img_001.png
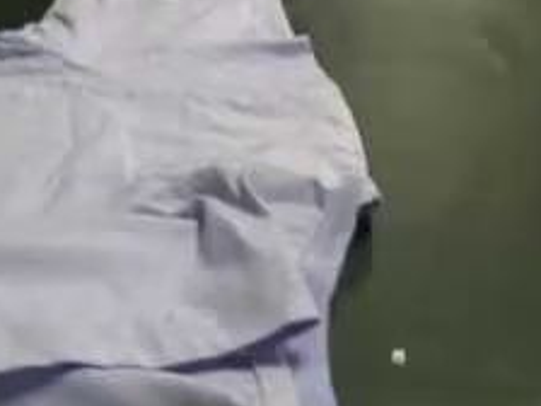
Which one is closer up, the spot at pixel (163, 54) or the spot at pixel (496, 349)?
spot at pixel (496, 349)

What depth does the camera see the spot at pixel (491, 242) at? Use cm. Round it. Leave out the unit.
33

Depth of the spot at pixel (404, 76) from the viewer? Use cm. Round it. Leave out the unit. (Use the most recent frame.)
45

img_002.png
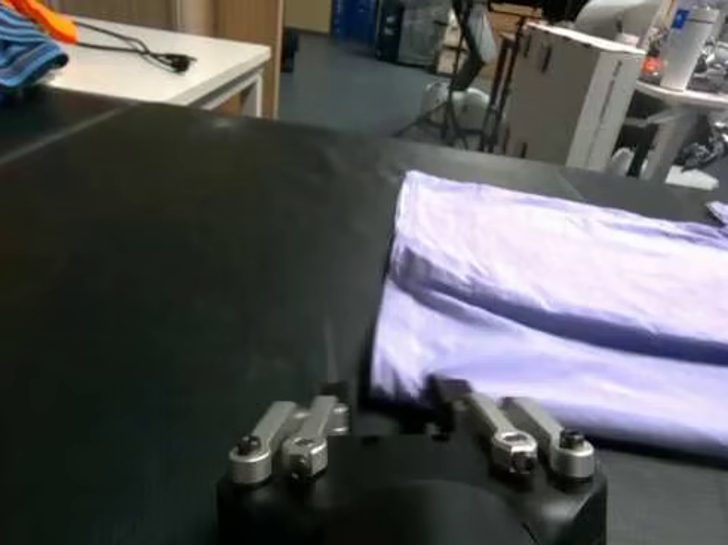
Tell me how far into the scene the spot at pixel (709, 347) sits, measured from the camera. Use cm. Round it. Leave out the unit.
28

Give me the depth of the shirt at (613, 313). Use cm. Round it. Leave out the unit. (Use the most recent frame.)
30

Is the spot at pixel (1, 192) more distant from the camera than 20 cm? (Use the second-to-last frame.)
yep

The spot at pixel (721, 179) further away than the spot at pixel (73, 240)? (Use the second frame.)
yep

